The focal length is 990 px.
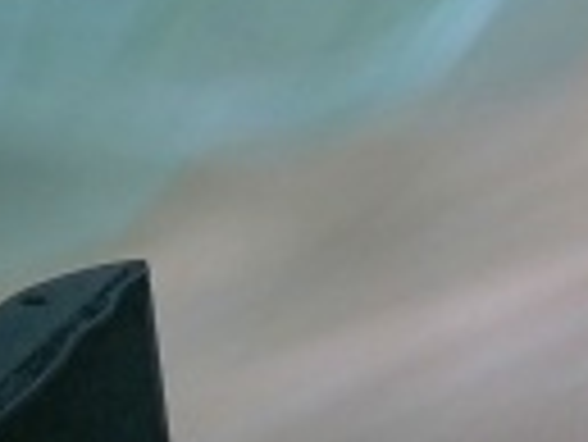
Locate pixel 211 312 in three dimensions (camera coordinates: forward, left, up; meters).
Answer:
(0.163, 0.012, -0.015)

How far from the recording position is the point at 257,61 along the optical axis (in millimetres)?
193

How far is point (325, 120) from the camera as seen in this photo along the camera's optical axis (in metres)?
0.181

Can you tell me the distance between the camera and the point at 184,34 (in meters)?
0.201

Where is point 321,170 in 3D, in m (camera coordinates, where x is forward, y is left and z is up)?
(0.174, -0.005, 0.009)

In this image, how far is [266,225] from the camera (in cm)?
17.0

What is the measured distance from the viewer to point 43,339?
3.24 inches

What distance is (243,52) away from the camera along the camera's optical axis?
19.5 cm

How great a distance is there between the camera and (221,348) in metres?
0.158

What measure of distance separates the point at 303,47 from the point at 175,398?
73 mm

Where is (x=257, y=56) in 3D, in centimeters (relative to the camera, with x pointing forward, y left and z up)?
(19.3, 0.6, 3.1)

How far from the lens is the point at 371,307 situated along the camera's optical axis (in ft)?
0.514

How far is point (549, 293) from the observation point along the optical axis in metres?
0.151
